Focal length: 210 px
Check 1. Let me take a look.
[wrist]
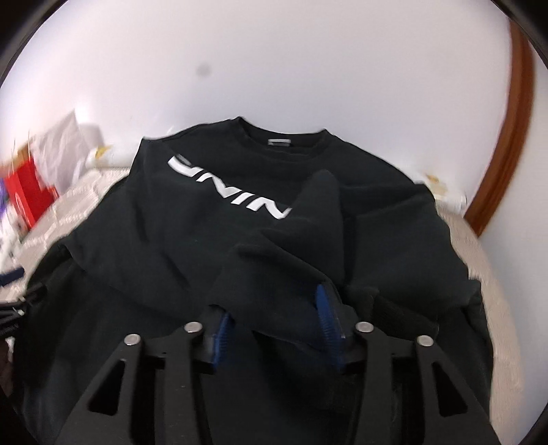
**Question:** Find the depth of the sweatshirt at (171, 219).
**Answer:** In this image, the depth of the sweatshirt at (171, 219) is roughly 241 mm.

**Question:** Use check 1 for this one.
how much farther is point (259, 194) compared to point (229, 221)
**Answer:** The extra depth of point (259, 194) over point (229, 221) is 46 mm.

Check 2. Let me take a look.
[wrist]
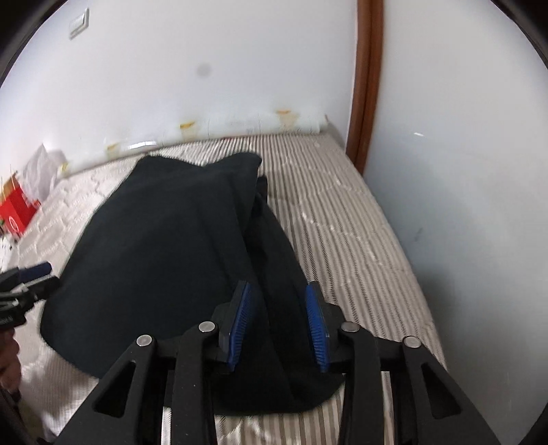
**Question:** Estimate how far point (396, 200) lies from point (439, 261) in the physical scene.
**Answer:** As the crow flies, point (439, 261) to point (396, 200) is 169 mm.

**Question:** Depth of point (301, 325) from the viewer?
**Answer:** The depth of point (301, 325) is 150 mm.

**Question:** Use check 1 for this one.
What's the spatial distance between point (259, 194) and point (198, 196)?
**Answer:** Measured in 3D, the distance from point (259, 194) to point (198, 196) is 88 mm.

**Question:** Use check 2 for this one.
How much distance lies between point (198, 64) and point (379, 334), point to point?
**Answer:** Taking depth into account, point (198, 64) and point (379, 334) are 583 mm apart.

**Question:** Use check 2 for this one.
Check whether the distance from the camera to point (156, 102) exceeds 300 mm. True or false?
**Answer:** true

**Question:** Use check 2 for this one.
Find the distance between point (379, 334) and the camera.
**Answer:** The z-distance from the camera to point (379, 334) is 171 mm.

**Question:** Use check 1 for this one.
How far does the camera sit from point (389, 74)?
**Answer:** The distance between the camera and point (389, 74) comes out to 254 mm.

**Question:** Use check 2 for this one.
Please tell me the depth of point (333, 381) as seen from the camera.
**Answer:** The distance between the lens and point (333, 381) is 125 mm.

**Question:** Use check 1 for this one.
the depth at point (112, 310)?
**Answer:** The camera is separated from point (112, 310) by 159 mm.

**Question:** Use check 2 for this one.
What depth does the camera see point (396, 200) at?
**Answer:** Point (396, 200) is at a depth of 386 mm.

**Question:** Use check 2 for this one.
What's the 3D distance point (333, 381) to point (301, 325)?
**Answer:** Measured point to point, point (333, 381) and point (301, 325) are 53 mm apart.

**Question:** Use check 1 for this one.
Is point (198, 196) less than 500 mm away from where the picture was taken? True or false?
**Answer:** true

